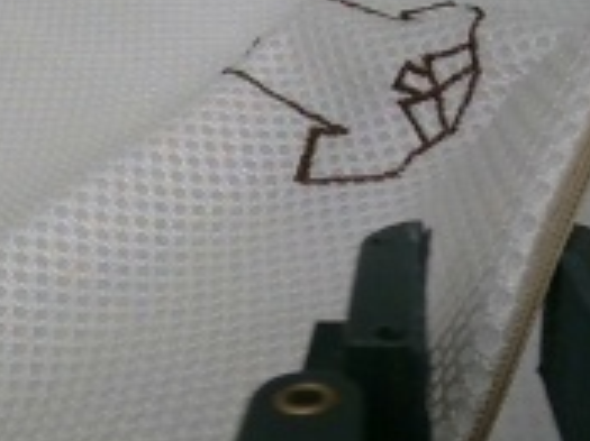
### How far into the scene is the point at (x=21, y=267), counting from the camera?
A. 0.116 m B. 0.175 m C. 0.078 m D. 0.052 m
B

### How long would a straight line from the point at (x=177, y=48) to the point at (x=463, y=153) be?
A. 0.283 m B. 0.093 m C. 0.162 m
B

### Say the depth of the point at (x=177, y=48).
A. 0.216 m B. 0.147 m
A

